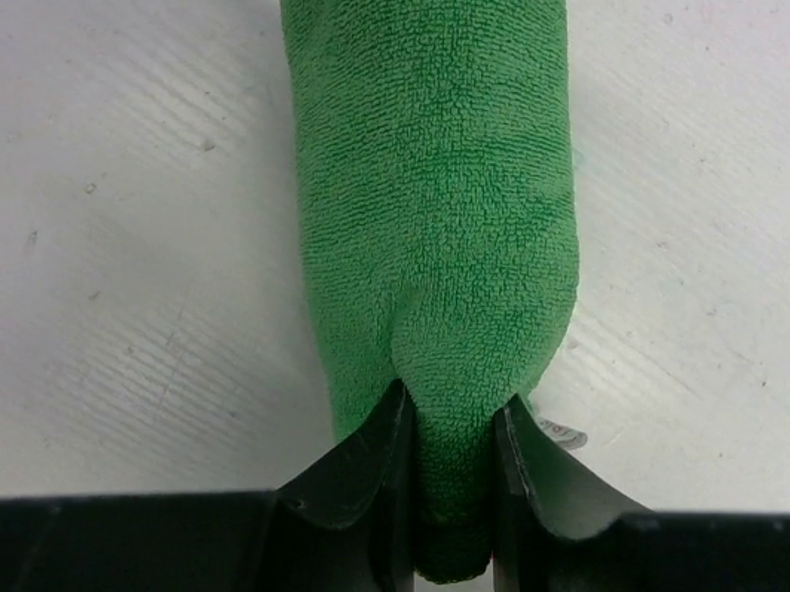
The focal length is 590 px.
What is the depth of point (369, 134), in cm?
12.8
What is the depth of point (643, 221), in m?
0.200
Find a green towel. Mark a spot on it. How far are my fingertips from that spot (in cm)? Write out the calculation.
Where the fingertips would meet: pixel (454, 397), depth ≈ 14.9 cm
Green towel: pixel (429, 64), depth ≈ 12.4 cm
Forward = object depth − fingertip depth = 12.4 − 14.9 = -2.5 cm
Right of the fingertips ≈ -0.5 cm
Down from the fingertips ≈ -7.4 cm
Total distance = √(forward² + right² + down²) = √((-2.5)² + (-0.5)² + (-7.4)²) = 7.8 cm
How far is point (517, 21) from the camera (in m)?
0.130
